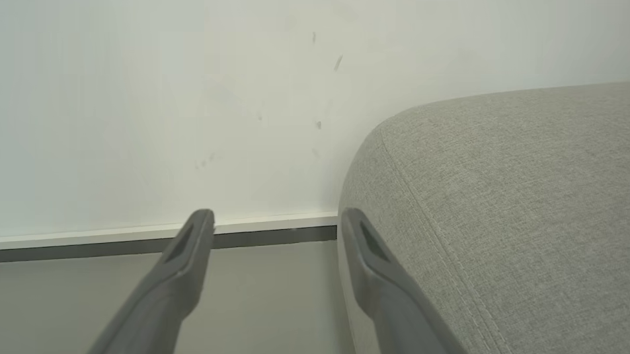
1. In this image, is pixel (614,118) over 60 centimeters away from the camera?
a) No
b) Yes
a
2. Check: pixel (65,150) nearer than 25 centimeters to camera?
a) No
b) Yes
a
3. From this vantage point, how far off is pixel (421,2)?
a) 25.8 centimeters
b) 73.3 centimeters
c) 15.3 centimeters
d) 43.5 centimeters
d
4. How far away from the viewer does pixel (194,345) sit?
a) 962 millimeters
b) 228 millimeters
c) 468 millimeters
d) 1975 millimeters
c
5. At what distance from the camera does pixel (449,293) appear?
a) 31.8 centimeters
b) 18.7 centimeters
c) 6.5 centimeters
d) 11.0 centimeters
b
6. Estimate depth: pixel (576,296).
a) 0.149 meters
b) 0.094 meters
a
